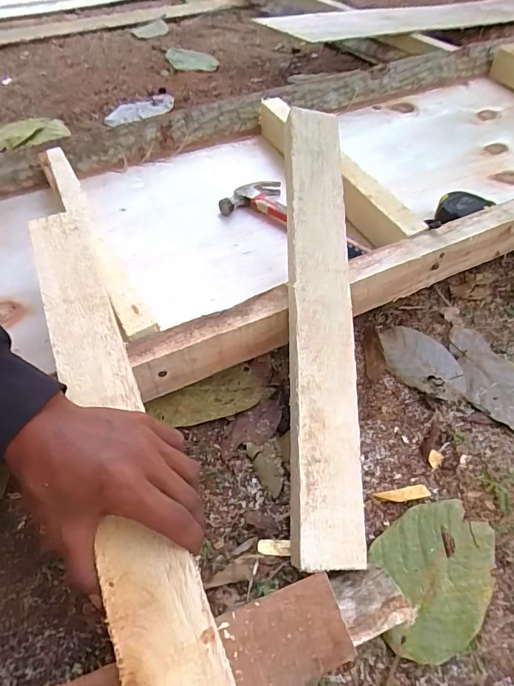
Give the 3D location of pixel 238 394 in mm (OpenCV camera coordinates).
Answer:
(-22, 61, 537)

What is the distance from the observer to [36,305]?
56.6cm

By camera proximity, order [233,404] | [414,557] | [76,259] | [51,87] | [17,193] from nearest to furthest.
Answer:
[414,557] < [76,259] < [233,404] < [17,193] < [51,87]

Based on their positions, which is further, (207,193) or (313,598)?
(207,193)

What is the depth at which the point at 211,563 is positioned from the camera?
0.414 meters

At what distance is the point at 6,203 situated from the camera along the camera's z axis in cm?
68.9

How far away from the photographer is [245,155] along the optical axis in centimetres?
80.7

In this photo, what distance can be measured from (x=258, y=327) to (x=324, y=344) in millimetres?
80

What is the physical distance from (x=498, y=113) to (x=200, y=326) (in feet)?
2.727

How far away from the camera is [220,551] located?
422mm

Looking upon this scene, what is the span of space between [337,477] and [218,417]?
0.164 metres

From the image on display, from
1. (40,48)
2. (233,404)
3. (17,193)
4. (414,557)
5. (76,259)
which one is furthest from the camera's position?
(40,48)

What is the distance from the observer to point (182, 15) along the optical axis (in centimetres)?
141.8

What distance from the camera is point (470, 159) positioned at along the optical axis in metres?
0.796

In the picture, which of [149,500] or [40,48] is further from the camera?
[40,48]

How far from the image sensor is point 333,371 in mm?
439

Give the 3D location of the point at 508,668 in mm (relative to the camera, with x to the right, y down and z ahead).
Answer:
(202, 261, 364)

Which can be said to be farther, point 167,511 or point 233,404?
point 233,404

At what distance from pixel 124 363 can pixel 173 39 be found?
4.868ft

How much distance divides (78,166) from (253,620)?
27.43 inches

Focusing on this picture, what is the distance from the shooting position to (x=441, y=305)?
0.635 meters

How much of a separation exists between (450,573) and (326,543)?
4.72 inches

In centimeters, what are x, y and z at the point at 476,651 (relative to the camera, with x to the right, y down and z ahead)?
(17.9, 25.2, 37.0)
